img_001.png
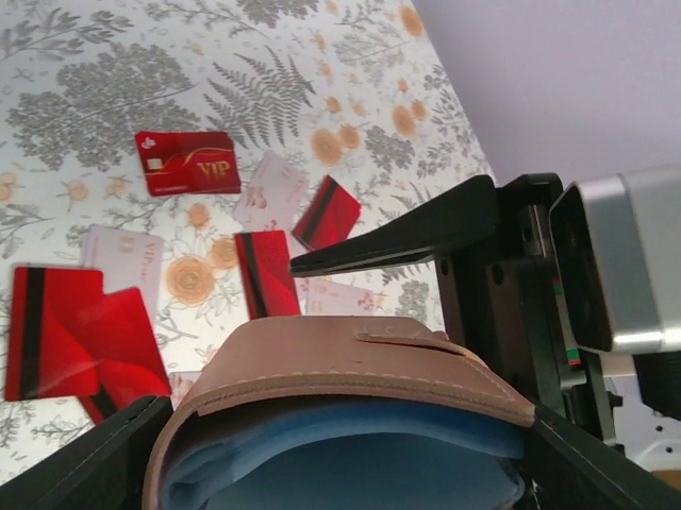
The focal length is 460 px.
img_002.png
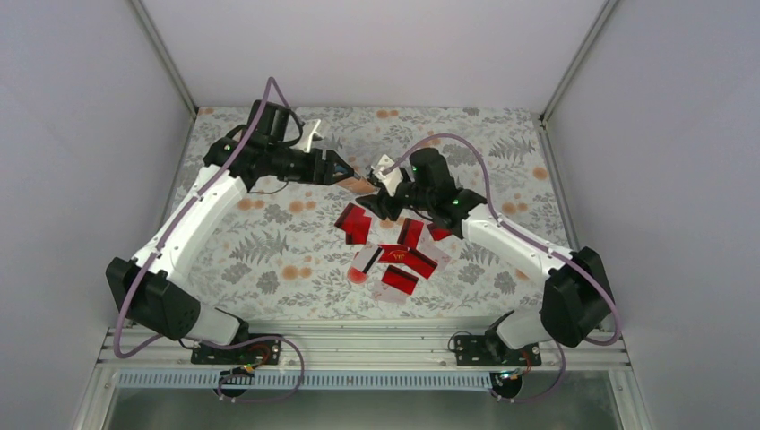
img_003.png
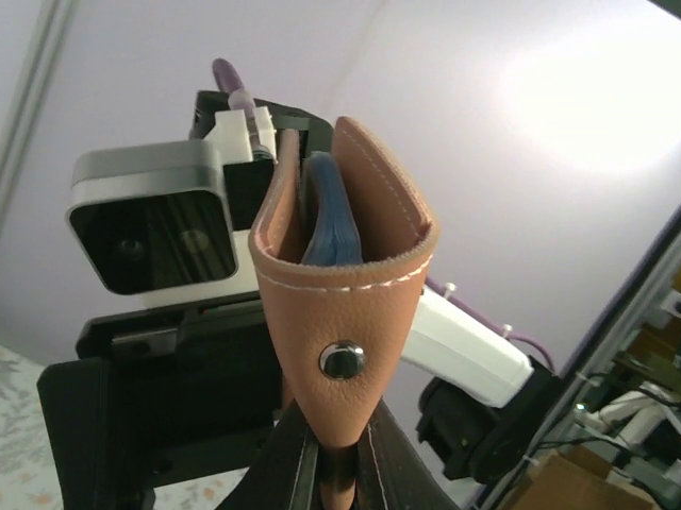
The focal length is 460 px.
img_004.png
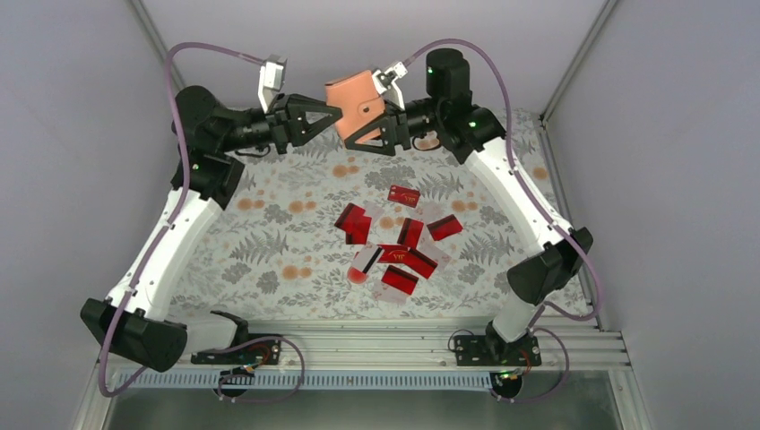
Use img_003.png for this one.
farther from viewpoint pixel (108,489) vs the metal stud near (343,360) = Pixel (108,489)
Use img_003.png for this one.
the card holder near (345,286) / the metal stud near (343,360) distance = 13 millimeters
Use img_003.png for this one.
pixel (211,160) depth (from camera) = 128 millimeters
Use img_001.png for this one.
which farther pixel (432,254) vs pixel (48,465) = Pixel (432,254)
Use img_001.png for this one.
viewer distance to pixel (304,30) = 515 millimeters
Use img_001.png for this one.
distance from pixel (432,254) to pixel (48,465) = 143 millimeters
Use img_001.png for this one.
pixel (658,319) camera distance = 105 millimeters
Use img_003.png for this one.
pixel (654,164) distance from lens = 717 millimeters
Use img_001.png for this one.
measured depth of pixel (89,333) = 314 millimeters
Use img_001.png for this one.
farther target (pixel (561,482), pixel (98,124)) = Pixel (98,124)
